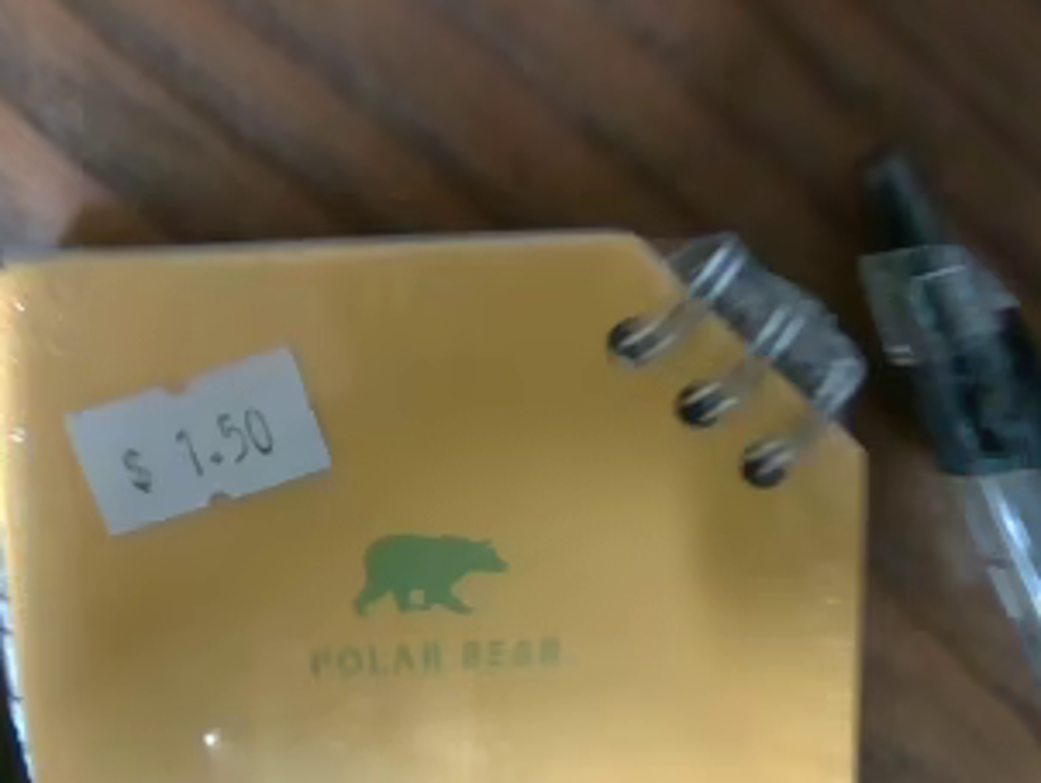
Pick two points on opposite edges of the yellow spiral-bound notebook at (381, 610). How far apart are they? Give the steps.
Physical span ≈ 7.9 cm
Edge pixels: (15, 610), (856, 610)
Span in the image = 856 - 15 = 841 px
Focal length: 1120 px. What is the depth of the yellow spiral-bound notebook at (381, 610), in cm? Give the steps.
Distance from the camera = focal length · physical span / span in the image = 1120 · 7.9 / 841 = 10.5 cm
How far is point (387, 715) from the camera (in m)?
0.107
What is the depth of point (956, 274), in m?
0.108
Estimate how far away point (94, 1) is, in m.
0.106
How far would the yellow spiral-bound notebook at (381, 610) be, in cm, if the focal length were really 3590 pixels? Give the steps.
Distance from the camera = focal length · physical span / span in the image = 3590 · 7.9 / 841 = 33.7 cm
